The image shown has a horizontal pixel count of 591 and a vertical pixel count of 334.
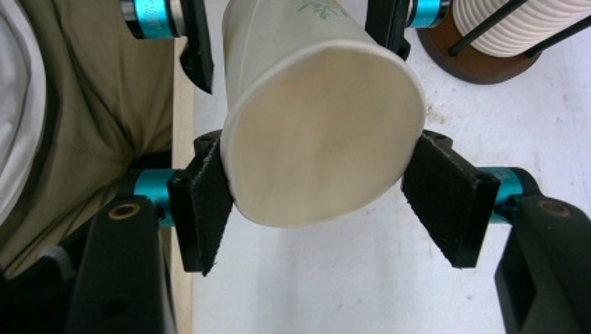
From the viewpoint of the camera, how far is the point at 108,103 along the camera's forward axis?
11.99 inches

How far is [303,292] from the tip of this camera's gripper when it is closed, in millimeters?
120

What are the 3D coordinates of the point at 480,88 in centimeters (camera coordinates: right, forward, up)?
(14.7, 24.0, 6.2)

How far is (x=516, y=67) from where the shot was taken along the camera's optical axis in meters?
0.234

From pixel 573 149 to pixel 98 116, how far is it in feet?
1.379

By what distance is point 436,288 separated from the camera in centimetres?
21.3

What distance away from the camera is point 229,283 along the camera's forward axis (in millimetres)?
199

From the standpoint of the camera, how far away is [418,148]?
0.315 feet

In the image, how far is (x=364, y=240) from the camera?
0.697 ft

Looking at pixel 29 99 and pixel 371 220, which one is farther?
pixel 29 99

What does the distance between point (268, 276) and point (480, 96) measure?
0.212 m

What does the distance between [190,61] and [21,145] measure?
211 mm

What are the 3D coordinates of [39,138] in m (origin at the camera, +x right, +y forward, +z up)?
(-0.205, 0.242, 0.023)

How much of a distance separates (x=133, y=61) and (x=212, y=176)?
0.954 ft

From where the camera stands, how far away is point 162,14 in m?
0.094

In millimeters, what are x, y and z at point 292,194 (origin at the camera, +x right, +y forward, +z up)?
(-1, 106, -10)

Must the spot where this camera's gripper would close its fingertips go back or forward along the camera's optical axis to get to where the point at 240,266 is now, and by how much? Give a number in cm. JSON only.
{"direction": "forward", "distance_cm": 8.9}

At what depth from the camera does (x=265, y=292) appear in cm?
20.0

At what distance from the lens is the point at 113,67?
0.303 meters

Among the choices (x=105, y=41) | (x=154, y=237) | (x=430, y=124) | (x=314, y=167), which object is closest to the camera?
(x=154, y=237)

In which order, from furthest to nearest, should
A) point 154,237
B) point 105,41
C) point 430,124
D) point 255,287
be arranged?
point 105,41, point 430,124, point 255,287, point 154,237

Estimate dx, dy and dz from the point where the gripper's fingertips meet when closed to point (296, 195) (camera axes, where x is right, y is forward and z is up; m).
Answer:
(-0.008, -0.006, -0.004)

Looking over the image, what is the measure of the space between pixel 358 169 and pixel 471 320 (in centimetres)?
18.4

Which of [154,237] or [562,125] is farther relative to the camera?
[562,125]

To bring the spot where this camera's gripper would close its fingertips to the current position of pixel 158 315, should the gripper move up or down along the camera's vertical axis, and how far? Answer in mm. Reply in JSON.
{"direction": "down", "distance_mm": 16}

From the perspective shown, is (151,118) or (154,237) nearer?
(154,237)
